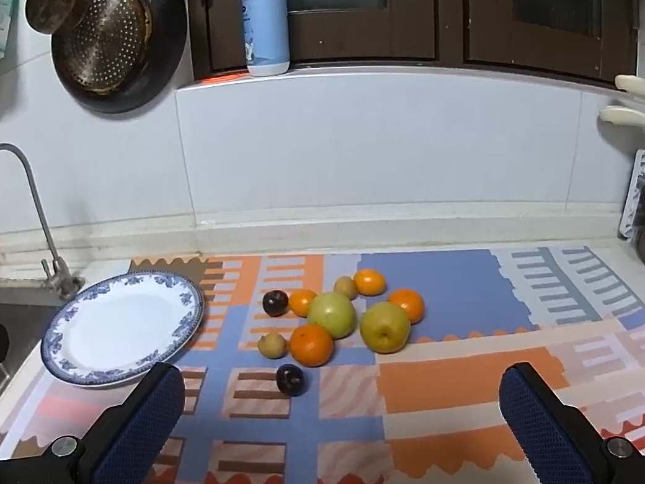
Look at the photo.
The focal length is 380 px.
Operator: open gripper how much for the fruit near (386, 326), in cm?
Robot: Just about 4.7 centimeters.
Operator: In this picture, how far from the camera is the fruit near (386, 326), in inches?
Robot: Depth: 13.7 inches.
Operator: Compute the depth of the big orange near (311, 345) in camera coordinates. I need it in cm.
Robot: 34.2 centimeters.
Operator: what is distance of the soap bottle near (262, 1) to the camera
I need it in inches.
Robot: I'd estimate 16.0 inches.
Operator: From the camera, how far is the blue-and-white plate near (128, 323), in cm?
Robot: 40.8 centimeters or so.
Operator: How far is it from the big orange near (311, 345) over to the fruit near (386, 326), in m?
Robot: Close to 0.072 meters.
